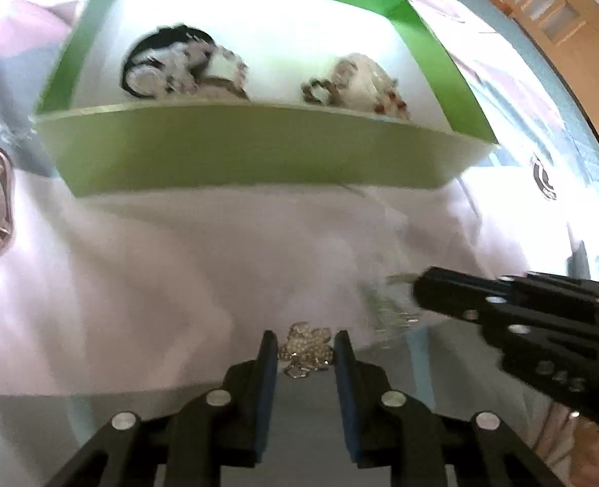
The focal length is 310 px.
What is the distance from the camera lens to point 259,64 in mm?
228

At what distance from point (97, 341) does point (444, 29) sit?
2.112ft

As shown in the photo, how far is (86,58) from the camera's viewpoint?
0.14 m

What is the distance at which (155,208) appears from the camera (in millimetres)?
163

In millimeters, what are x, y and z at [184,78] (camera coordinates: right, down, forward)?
(-75, -108, 174)

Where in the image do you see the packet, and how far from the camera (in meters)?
(383, 306), 0.190 meters

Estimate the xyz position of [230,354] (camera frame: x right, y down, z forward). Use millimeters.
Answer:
(-36, 57, 152)

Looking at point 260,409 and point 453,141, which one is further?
point 453,141

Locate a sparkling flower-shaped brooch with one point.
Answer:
[307, 350]

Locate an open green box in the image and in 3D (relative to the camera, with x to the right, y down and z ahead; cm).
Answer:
[264,151], at (-1.8, -4.8, 15.6)

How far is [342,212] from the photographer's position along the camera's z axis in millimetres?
204

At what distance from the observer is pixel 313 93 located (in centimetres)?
22.9

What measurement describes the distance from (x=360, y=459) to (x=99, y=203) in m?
0.17

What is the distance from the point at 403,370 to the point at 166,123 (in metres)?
0.19

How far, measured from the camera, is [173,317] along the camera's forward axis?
0.488ft

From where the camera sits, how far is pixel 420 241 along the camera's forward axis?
0.719 feet

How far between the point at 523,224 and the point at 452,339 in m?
0.19

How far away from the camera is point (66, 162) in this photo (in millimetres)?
118

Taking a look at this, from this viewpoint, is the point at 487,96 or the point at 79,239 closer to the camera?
the point at 79,239

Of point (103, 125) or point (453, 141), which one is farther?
point (453, 141)
